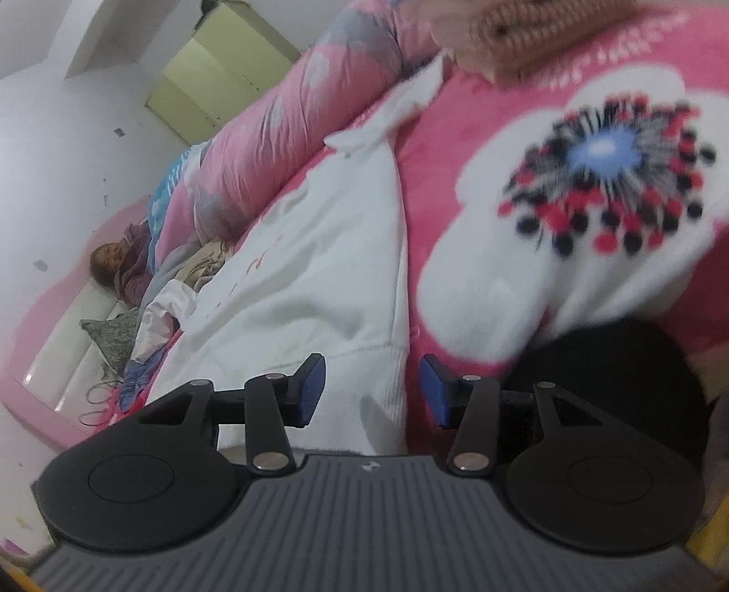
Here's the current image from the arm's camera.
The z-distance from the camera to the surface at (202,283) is 0.814m.
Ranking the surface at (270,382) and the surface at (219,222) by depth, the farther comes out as the surface at (219,222).
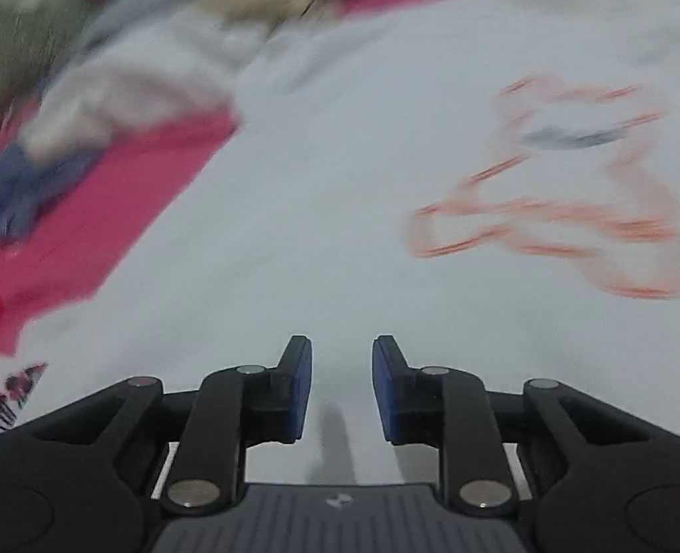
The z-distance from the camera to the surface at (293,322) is 0.225m.
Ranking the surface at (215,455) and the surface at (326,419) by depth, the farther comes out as the surface at (326,419).
